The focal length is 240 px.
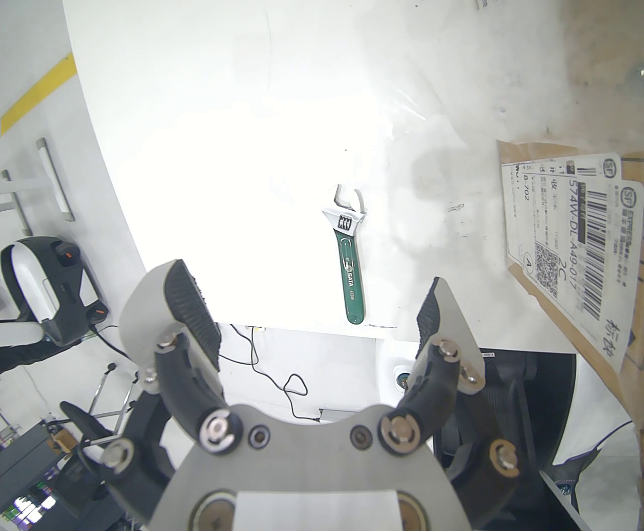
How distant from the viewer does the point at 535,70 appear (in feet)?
0.503

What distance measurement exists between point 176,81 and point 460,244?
12.97 inches

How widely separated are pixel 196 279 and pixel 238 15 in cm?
30.2

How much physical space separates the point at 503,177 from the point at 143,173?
39.4cm

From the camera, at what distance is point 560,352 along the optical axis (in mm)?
221

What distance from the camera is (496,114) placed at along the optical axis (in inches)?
6.80

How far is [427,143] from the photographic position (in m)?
0.195

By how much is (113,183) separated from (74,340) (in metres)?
1.838

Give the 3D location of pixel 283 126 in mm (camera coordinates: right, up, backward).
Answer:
(-29, 136, -226)

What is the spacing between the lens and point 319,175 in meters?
0.233

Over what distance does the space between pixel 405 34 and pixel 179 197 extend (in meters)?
0.284

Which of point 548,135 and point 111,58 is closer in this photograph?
point 548,135

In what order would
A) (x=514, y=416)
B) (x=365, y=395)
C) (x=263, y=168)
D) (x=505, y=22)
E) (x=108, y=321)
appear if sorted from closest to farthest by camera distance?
1. (x=505, y=22)
2. (x=263, y=168)
3. (x=514, y=416)
4. (x=365, y=395)
5. (x=108, y=321)

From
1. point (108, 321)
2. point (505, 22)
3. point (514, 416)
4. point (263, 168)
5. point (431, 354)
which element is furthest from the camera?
point (108, 321)

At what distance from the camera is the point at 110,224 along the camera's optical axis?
127.7cm

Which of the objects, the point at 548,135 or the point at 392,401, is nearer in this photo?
the point at 548,135

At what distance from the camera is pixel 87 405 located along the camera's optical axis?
226.9 cm

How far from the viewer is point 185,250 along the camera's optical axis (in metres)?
0.330

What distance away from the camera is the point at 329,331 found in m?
0.303

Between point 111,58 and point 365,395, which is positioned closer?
point 111,58

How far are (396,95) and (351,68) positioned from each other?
0.144 ft

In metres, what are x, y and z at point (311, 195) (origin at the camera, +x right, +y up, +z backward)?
(-0.002, 0.074, -0.244)

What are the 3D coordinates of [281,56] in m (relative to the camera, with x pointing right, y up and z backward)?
(-0.028, 0.187, -0.203)
